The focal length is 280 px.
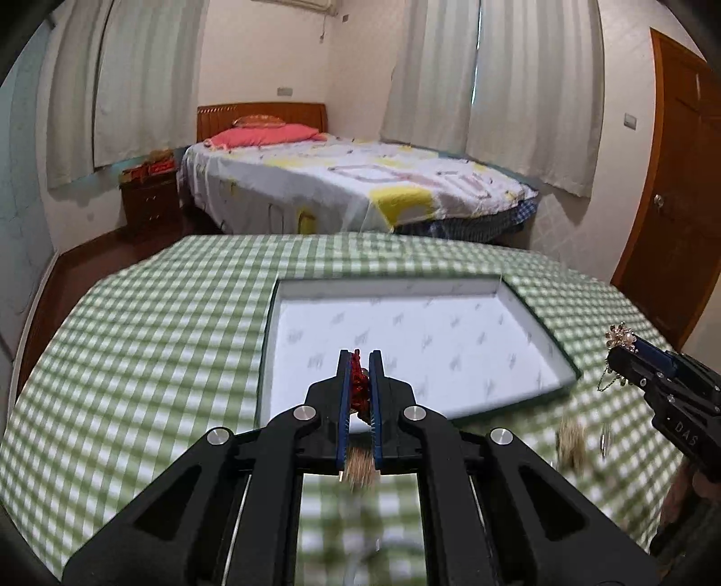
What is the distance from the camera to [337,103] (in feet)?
7.80

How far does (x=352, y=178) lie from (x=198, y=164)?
4.569 ft

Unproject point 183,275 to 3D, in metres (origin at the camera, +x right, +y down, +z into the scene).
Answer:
(-0.290, -0.025, 0.385)

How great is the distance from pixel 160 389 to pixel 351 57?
2.99 meters

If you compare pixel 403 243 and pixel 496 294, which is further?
pixel 403 243

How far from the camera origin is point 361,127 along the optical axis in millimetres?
2307

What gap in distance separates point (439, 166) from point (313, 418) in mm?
1414

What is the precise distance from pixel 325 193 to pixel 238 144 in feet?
4.83

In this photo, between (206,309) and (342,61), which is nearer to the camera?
(206,309)

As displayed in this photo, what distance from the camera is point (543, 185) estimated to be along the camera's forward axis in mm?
1396

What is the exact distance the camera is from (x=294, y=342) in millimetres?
294

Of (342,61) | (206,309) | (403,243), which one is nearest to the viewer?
(206,309)

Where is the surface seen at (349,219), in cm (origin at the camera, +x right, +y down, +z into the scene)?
(-2.9, -16.6, 63.5)

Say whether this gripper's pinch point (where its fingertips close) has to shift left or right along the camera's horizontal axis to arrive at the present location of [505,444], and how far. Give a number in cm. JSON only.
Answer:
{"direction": "right", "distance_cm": 3.8}

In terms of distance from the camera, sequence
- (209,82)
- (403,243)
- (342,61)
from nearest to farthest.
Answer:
(403,243), (209,82), (342,61)

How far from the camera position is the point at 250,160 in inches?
40.85

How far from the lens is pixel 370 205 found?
0.58 metres

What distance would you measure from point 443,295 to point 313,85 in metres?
2.94

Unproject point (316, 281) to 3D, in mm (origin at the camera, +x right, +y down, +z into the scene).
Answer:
(-57, -12, 351)

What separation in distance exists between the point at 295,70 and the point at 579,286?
9.592 ft

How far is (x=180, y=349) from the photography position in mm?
264

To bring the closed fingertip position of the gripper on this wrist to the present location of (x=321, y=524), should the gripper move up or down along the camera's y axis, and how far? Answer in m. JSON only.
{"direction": "down", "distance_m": 0.130}

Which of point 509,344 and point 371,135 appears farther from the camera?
point 371,135

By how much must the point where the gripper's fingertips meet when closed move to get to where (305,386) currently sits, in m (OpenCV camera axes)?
(-0.053, 0.055, 0.118)

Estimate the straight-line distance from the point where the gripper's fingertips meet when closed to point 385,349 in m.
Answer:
0.17

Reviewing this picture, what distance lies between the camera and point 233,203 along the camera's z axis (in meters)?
1.13

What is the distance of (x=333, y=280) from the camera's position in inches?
13.95
